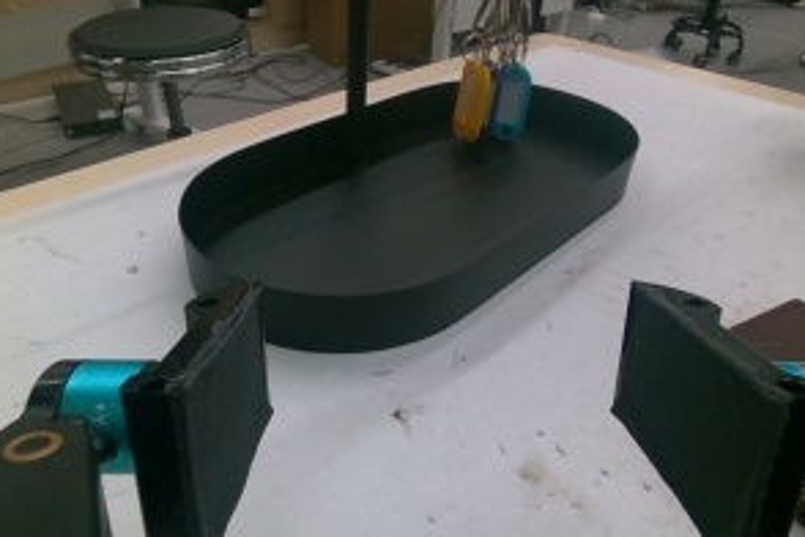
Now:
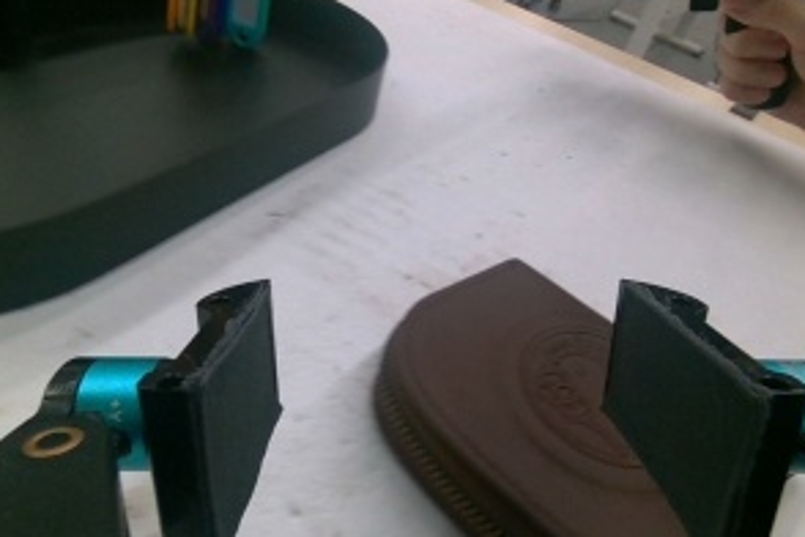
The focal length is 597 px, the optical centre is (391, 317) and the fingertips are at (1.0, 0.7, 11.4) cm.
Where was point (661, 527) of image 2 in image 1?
out of view
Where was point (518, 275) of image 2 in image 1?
[803, 313]
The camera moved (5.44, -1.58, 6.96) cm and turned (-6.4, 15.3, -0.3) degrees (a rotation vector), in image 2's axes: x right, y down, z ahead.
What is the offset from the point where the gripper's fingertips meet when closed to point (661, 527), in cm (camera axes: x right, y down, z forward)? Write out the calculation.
In image 1: out of view, so can't triangulate
Estimated depth ≈ 14.0 cm
Right of the camera = (x − centre x) × depth / focal length = (661 − 391) × 14.0 / 597 = 6.3 cm
Down from the camera = (y − centre y) × depth / focal length = (527 − 317) × 14.0 / 597 = 4.9 cm
Offset = (right, down, depth) − fingertips = (6.3, 4.9, 14.0) − (1.0, 0.7, 11.4) = (5.3, 4.2, 2.6) cm
If I closed now, would that point be between the fingertips? no
